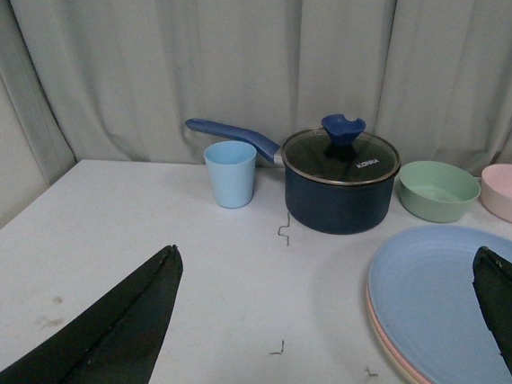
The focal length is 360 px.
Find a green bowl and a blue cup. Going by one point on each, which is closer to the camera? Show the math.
Green bowl: at (437, 191), depth ≈ 59.3 cm
Blue cup: at (234, 192), depth ≈ 53.2 cm
Depths: 53.2 < 59.3
Closer to the camera: blue cup
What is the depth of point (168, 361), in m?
0.342
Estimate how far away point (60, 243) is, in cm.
48.4
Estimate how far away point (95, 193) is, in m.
0.579
